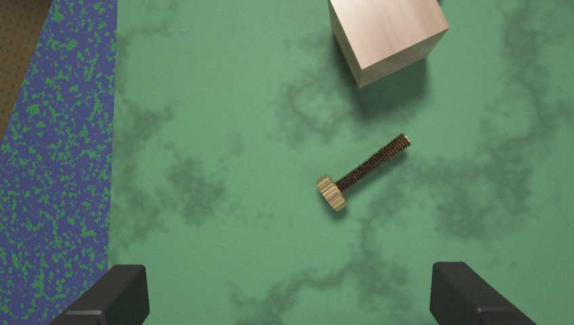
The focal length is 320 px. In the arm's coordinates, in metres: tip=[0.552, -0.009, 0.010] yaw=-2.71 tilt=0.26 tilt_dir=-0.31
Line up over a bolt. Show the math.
Bolt: at (380, 157)
Going straight down, the gripper lands at: (321, 219)
Offset right in the picture ~ 0.030 m
Offset up in the picture ~ 0.034 m
Picture right, in the arm's axes = (cos(yaw), sin(yaw)) = (cos(-2.71), sin(-2.71)) = (-0.908, -0.418)
Picture up, in the arm's axes = (-sin(yaw), cos(yaw)) = (0.418, -0.908)
Move = offset right * picture right + offset up * picture up = 0.030 * (-0.908, -0.418) + 0.034 * (0.418, -0.908) = (-0.013, -0.043) m
Target = tip + move = (0.552, -0.009) + (-0.013, -0.043) = (0.539, -0.052) m
Length of the move = sqrt((-0.013)**2 + (-0.043)**2) = 0.045 m
Already lined up (within 0.02 m)? 0.045 >= 0.02, so no
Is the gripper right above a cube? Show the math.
Cube: at (385, 34)
Going straight down, the gripper lands at: (321, 219)
Offset right in the picture ~ 0.030 m
Offset up in the picture ~ 0.084 m
Picture right, in the arm's axes = (cos(yaw), sin(yaw)) = (cos(-2.71), sin(-2.71)) = (-0.908, -0.418)
Picture up, in the arm's axes = (-sin(yaw), cos(yaw)) = (0.418, -0.908)
Move = offset right * picture right + offset up * picture up = 0.030 * (-0.908, -0.418) + 0.084 * (0.418, -0.908) = (0.008, -0.089) m
Target = tip + move = (0.552, -0.009) + (0.008, -0.089) = (0.560, -0.098) m
Length of the move = sqrt(0.008**2 + (-0.089)**2) = 0.089 m
Lined up (within 0.02 m)? 0.089 >= 0.02, so no
